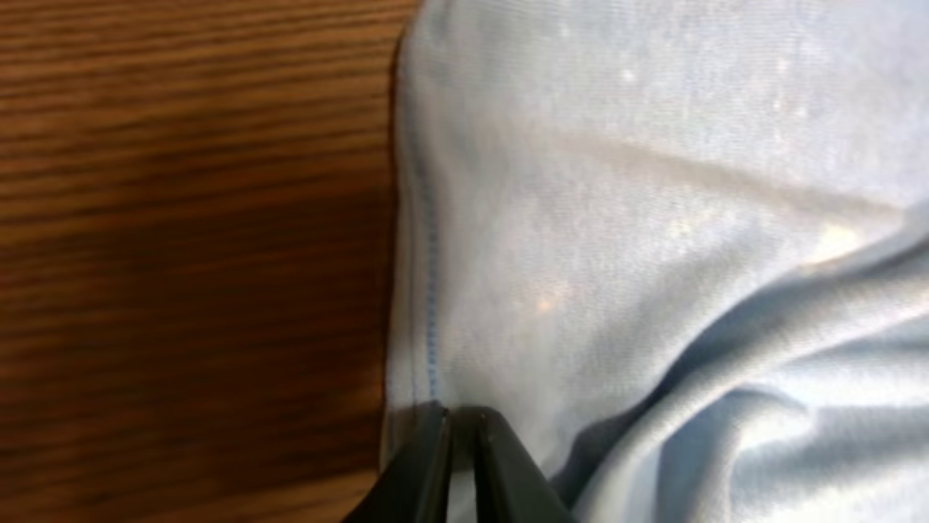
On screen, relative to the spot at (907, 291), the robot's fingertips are lower.
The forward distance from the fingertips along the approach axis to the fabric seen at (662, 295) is 1.3 cm.
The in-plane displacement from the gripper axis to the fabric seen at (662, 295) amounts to 4.1 cm right and 2.4 cm up.
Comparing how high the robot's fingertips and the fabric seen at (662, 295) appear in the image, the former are lower.
